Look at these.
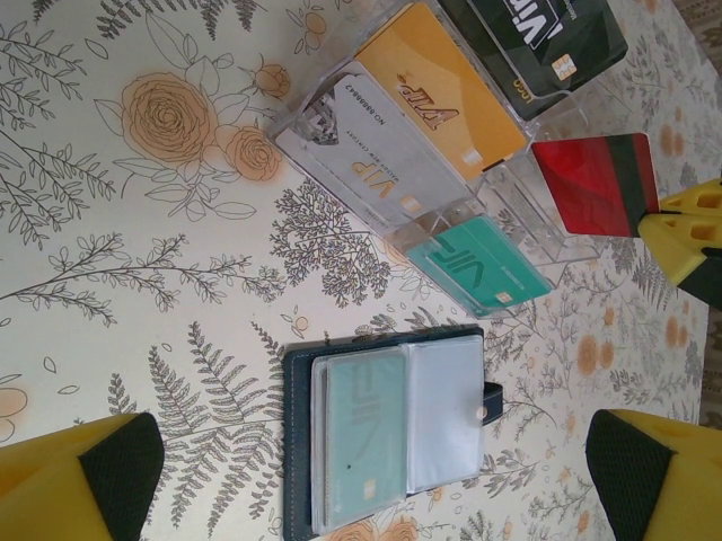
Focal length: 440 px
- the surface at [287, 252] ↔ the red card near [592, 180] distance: 16.9 centimeters.
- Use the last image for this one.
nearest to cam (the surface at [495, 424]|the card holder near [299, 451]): The card holder near [299, 451].
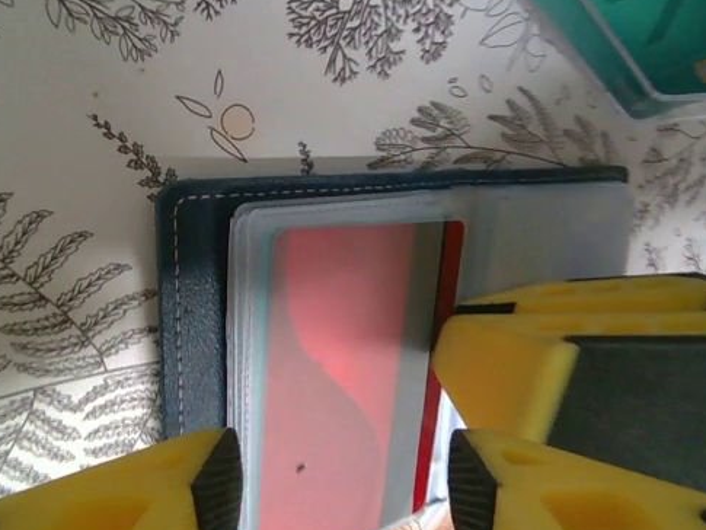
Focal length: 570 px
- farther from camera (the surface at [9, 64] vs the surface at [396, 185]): The surface at [396, 185].
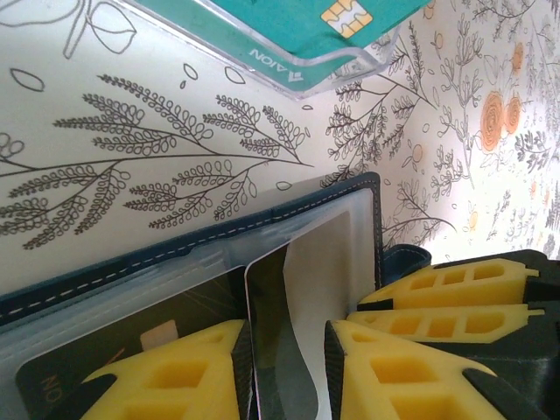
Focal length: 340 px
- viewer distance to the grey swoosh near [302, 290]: 11.7 centimeters.
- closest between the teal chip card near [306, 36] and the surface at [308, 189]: The teal chip card near [306, 36].
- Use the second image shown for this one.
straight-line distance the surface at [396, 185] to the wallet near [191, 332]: 5.9 centimeters.
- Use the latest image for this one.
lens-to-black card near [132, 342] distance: 7.8 centimeters.
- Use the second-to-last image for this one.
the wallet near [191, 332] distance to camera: 11.6 centimeters.
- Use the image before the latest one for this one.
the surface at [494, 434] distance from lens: 8.7 centimeters.
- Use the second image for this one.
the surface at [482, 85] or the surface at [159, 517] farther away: The surface at [482, 85].
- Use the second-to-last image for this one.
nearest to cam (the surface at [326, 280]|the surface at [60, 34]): The surface at [60, 34].
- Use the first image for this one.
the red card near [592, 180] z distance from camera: 23.7 centimeters.
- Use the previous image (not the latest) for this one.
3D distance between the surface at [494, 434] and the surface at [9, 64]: 9.7 centimeters.
